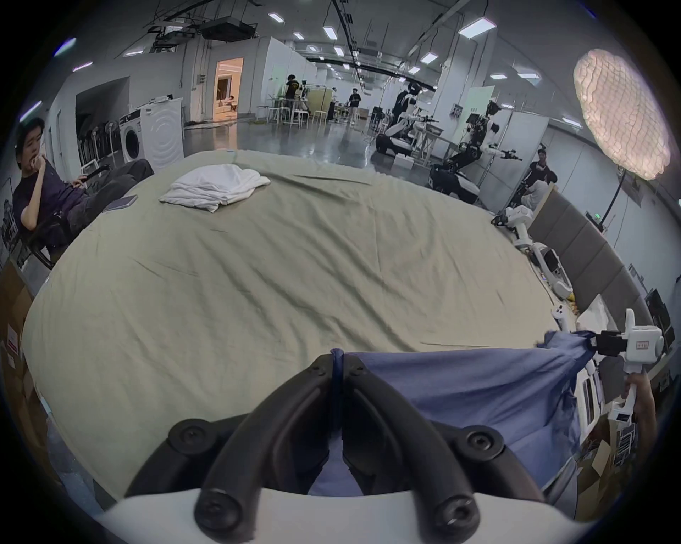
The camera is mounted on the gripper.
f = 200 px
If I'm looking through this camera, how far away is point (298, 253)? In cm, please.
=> ~35.2cm
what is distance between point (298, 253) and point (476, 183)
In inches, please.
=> ~149.6in
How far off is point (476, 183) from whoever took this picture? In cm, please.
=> ~279.3cm
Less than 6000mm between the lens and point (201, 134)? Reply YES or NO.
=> YES
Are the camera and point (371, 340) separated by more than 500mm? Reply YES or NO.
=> NO
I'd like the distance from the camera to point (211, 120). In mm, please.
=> ~4041mm
